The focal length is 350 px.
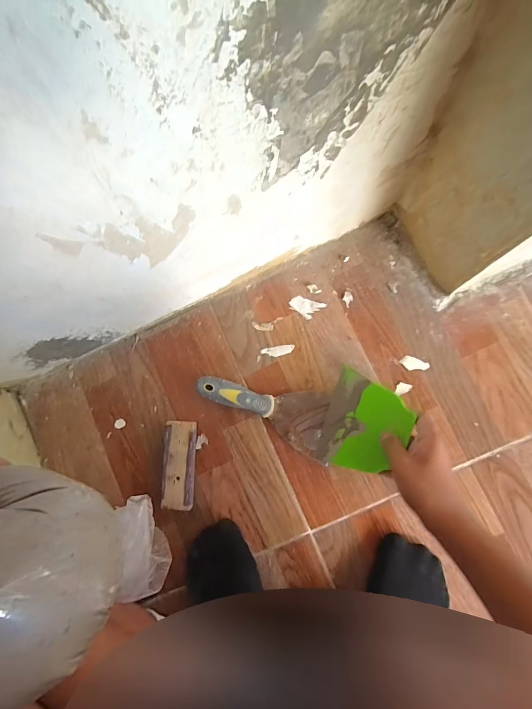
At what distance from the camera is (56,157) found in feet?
0.690

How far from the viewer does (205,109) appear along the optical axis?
0.221 meters

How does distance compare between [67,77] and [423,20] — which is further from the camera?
[423,20]

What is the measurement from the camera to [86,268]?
32.2cm

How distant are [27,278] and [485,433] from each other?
555 mm

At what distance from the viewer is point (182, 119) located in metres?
0.221

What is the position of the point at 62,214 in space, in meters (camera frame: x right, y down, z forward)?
(-0.150, -0.103, 0.255)

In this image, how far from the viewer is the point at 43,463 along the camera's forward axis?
516 millimetres

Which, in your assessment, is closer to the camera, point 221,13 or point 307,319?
point 221,13

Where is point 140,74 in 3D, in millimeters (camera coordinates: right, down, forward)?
(-67, -150, 185)

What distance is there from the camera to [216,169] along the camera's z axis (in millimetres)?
275

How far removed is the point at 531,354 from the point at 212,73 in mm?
499

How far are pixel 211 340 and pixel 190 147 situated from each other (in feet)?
0.977

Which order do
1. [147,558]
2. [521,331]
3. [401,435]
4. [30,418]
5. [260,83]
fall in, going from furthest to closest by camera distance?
[30,418]
[521,331]
[401,435]
[260,83]
[147,558]

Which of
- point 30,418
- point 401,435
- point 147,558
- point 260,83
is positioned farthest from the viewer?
point 30,418

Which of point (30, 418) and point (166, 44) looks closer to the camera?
point (166, 44)

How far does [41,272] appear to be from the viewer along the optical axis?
0.994 ft

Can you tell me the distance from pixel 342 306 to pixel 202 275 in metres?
0.200

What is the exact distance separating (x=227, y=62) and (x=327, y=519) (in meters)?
0.489

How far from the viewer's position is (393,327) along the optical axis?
1.597ft

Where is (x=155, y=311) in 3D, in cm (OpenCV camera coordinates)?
(-15.3, -6.0, 48.2)

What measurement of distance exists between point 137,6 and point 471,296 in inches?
18.73

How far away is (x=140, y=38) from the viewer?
0.558 feet
